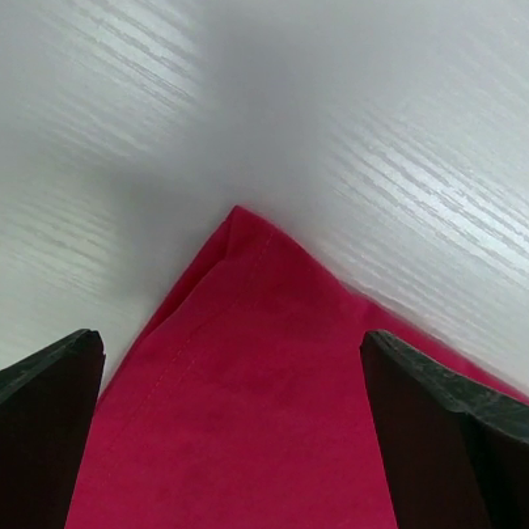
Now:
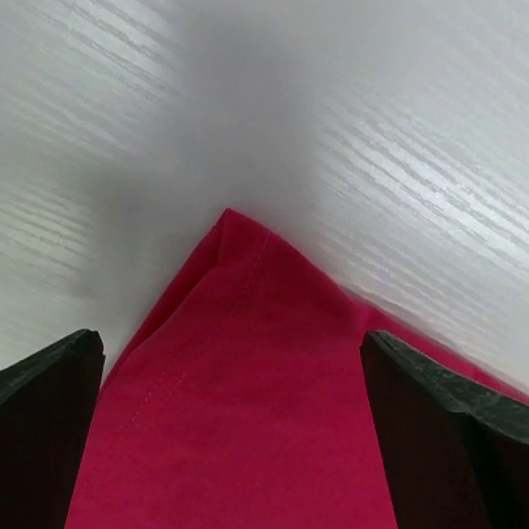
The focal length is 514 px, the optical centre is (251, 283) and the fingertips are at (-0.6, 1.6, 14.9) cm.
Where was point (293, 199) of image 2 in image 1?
[297, 199]
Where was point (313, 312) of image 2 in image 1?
[315, 305]
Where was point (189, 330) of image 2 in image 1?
[198, 318]
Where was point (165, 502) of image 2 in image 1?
[173, 484]
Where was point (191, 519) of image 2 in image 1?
[198, 502]
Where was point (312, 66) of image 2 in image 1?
[316, 76]
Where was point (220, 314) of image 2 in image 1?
[228, 304]
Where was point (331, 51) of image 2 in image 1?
[335, 63]
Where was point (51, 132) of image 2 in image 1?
[76, 134]
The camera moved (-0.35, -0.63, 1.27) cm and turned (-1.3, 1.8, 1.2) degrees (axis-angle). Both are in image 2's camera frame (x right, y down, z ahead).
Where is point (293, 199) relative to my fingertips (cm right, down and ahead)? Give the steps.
Same point in image 1: (297, 199)
Lens distortion: small
Corrected for the turn = (297, 199) rotated by (1.3, -1.8, -1.2) degrees = (279, 186)
Parallax in x = 279 - 293 = -14 px
Pixels from centre = 279 - 251 = 28 px
Depth = (focal length * move right - pixels from centre * move ahead) / parallax = (514 * (-0.35) - 28 * 1.27) / (-14) = (-179.9 - 35.56) / (-14) = -215.46 / (-14) = 15.4 cm
Right of the camera = (x - centre x) * depth / focal length = (293 - 251) * 15.4 / 514 = 1.3 cm
Down from the camera = (y - centre y) * depth / focal length = (199 - 283) * 15.4 / 514 = -2.5 cm
Offset = (right, down, depth) - fingertips = (1.3, -2.5, 15.4) - (-0.6, 1.6, 14.9) = (1.9, -4.1, 0.5) cm
Between the fingers? no
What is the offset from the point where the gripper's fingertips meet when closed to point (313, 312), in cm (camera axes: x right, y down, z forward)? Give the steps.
Same point in image 1: (315, 305)
Lens distortion: small
Corrected for the turn = (315, 305) rotated by (1.3, -1.8, -1.2) degrees = (299, 292)
Parallax in y = 292 - 312 = -20 px
Pixels from centre = 292 - 283 = 9 px
Depth = (focal length * move down - pixels from centre * move ahead) / parallax = (514 * (-0.63) - 9 * 1.27) / (-20) = (-323.82 - 11.43) / (-20) = -335.25 / (-20) = 16.8 cm
Right of the camera = (x - centre x) * depth / focal length = (313 - 251) * 16.8 / 514 = 2.0 cm
Down from the camera = (y - centre y) * depth / focal length = (312 - 283) * 16.8 / 514 = 0.9 cm
Offset = (right, down, depth) - fingertips = (2.0, 0.9, 16.8) - (-0.6, 1.6, 14.9) = (2.6, -0.7, 1.9) cm
Between the fingers? no
